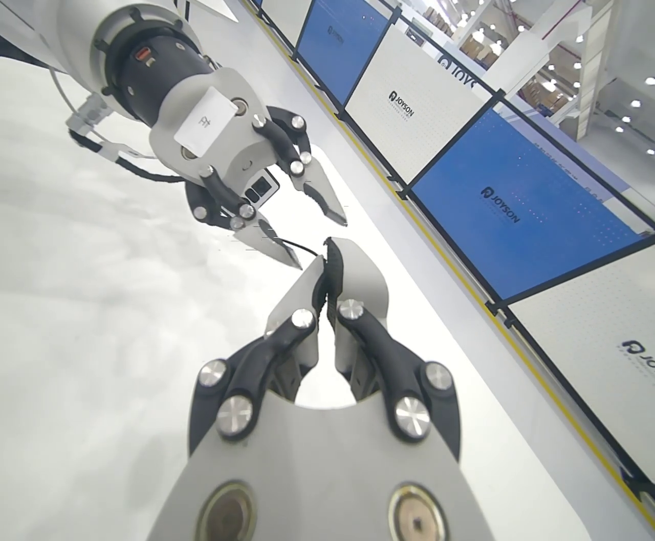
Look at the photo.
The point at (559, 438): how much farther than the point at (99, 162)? About 1.220 m.
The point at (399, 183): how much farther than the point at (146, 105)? About 2.424 m.
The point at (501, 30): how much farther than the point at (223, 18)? About 2.646 m.
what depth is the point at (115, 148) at About 0.168 m.
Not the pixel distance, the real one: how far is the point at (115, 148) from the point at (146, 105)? About 0.057 m.
